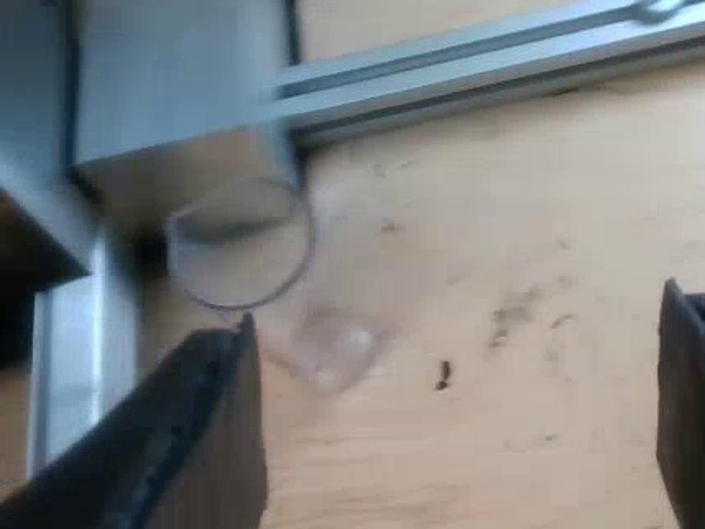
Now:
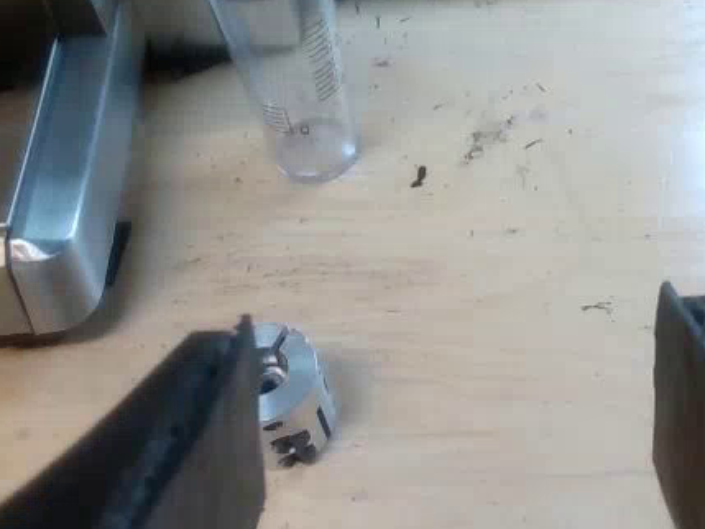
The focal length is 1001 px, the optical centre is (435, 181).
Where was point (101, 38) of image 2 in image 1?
[86, 276]
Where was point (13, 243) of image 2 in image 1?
out of view
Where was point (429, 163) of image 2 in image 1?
[453, 356]
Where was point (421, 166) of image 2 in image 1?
[444, 361]
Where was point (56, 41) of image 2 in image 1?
[38, 295]
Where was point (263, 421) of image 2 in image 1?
out of view
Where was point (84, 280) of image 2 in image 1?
out of view
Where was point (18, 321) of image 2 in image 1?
out of view
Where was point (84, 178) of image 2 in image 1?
hidden
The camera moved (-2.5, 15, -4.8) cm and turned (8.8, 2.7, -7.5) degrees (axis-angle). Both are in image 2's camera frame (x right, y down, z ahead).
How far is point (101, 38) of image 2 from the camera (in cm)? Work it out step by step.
Same point in image 1: (86, 276)
Lens distortion: small
Without the rotation = (86, 276) rotated by (-8.8, -2.7, 7.5) degrees = (3, 385)
Parallax in y = 385 - 38 = 347 px
Pixels from centre = 385 - 181 = 204 px
Depth = (focal length * move down - pixels from centre * move ahead) / parallax = (1001 * 15 - 204 * (-4.8)) / 347 = (15015 - (-979.2)) / 347 = 15994.2 / 347 = 46.1 cm
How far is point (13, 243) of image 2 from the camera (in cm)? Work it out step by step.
Same point in image 1: out of view, so can't triangulate
Depth ≈ 38.7 cm
